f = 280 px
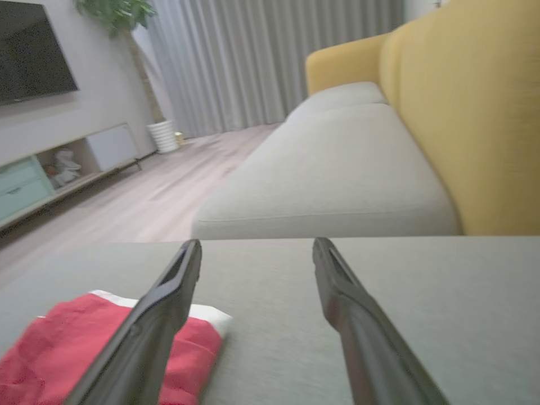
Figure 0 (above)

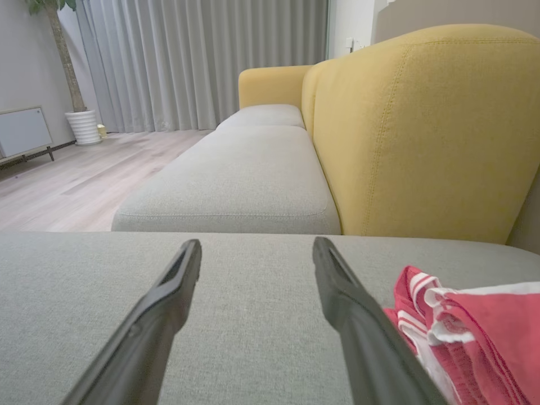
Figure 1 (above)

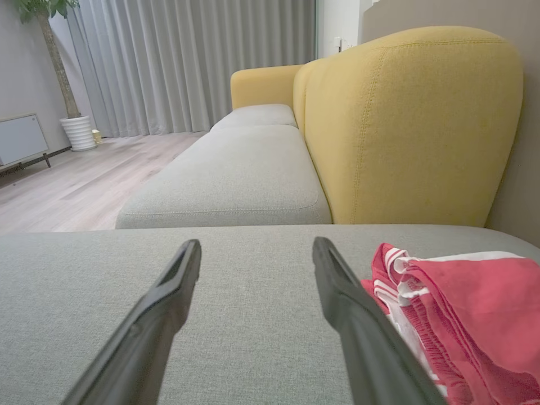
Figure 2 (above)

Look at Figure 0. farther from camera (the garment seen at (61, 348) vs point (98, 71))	Point (98, 71)
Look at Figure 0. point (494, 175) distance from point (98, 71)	350.4 cm
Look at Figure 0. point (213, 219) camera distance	63.0 cm
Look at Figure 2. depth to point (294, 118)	213.9 cm
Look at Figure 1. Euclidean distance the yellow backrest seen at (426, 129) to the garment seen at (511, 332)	37.3 cm
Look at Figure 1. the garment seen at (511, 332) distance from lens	18.4 cm
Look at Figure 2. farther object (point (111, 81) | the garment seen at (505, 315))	Point (111, 81)
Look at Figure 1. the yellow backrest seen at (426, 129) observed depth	47.9 cm
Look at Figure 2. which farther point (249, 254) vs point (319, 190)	Point (319, 190)
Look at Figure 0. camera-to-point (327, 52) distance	258.8 cm
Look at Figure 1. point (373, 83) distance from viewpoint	53.3 cm
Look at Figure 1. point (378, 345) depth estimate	6.6 cm
